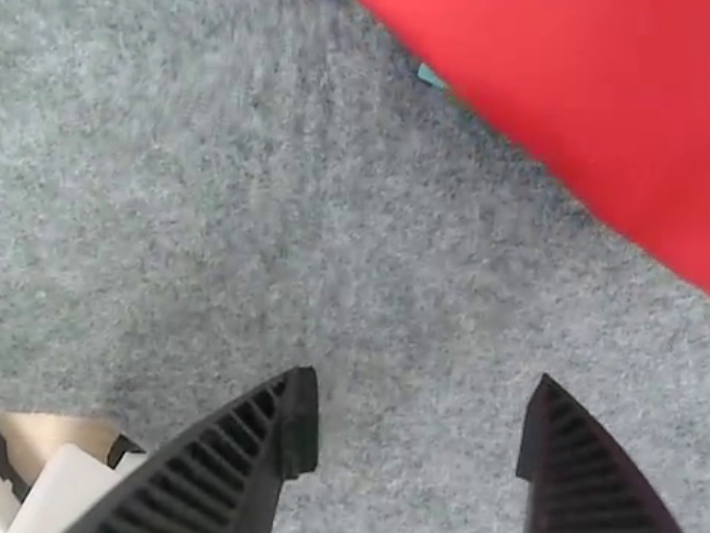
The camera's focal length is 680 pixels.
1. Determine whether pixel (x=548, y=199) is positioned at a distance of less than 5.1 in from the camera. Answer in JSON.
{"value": false}
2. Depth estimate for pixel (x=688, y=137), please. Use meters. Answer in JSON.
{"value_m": 0.143}
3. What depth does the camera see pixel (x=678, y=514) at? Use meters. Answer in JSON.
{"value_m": 0.254}
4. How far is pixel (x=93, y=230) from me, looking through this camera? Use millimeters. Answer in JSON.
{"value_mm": 205}
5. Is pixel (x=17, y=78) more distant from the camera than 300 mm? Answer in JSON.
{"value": false}
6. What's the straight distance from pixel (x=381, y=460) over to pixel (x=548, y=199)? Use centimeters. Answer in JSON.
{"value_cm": 10.3}
